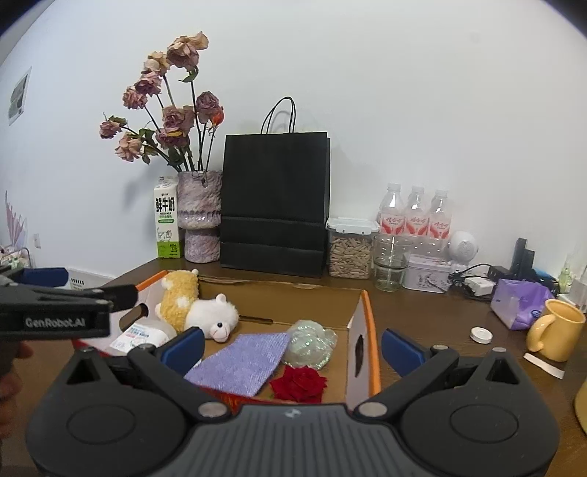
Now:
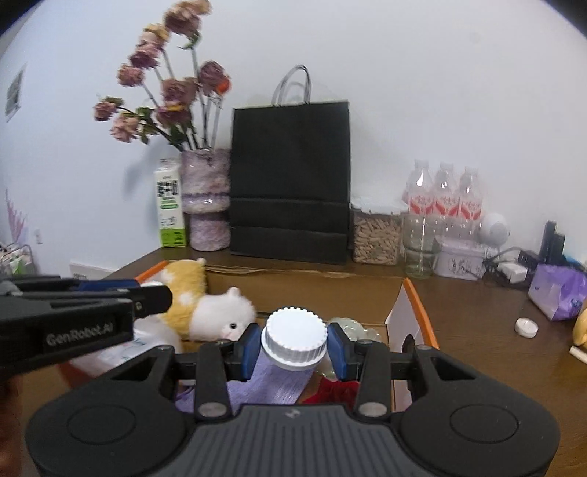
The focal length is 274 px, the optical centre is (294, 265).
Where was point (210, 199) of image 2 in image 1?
[203, 216]
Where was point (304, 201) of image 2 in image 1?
[286, 221]
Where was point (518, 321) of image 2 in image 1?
[473, 329]
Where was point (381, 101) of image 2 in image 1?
[360, 129]
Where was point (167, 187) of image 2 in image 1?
[165, 203]
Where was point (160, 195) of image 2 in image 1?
[158, 210]
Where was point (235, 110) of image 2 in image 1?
[227, 136]
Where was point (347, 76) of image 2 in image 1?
[330, 106]
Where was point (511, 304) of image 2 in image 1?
[475, 315]
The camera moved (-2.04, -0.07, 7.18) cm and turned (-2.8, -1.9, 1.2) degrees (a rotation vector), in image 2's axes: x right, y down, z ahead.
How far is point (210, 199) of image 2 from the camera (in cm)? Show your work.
Same point in image 1: (203, 216)
Lens distortion: small
With the camera's turn undone = (203, 216) rotated by (2.8, 1.9, -1.2) degrees = (211, 204)
Shift in y = 204 − 199 = 5 px, too small to triangulate
Depth ≈ 57.9 cm
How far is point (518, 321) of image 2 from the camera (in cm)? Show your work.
Same point in image 1: (473, 329)
Lens distortion: too large to triangulate
Depth ≈ 30.4 cm
